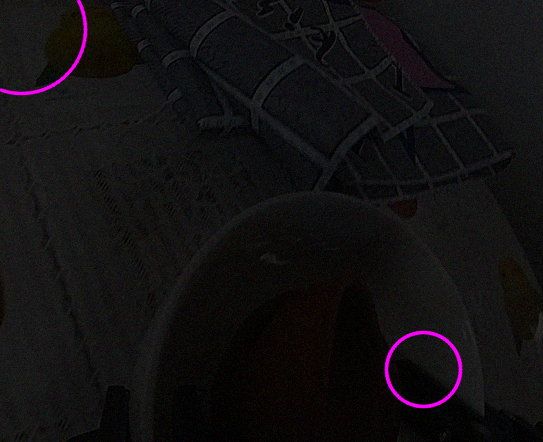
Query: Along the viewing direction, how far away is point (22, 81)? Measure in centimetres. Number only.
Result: 18.6
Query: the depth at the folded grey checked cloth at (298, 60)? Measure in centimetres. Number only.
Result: 18.9
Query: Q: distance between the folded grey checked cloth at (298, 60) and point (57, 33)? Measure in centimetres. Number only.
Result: 13.7
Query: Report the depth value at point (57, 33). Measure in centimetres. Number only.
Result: 21.0
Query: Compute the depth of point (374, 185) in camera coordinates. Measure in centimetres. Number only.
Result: 24.5
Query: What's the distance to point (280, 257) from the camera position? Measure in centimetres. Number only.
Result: 13.4
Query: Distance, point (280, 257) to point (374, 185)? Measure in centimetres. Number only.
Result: 13.0
